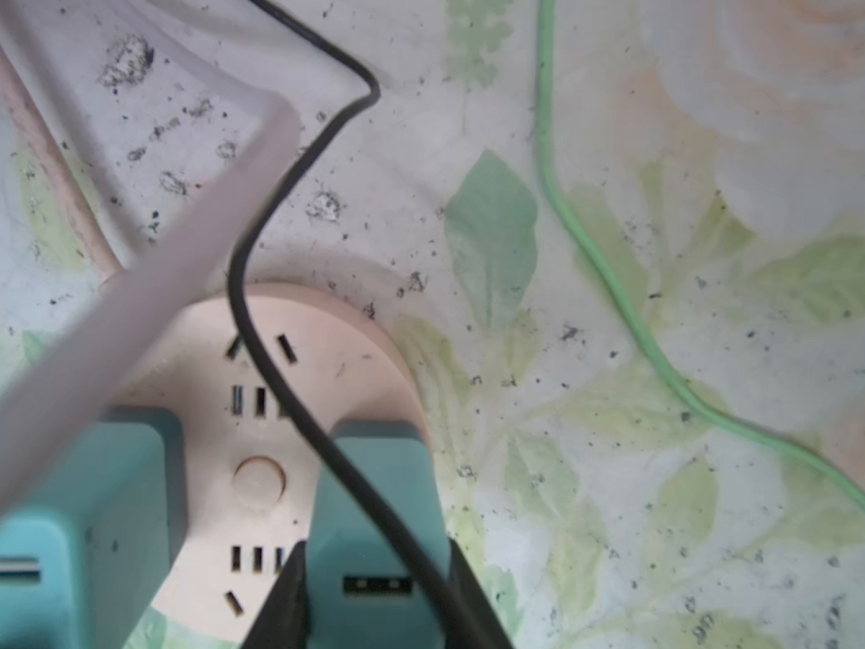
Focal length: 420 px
Input: Estimate the left/right move needed to align the gripper with the teal charger plug at (49, 593). No need to be exact.
Output: Left 6cm.
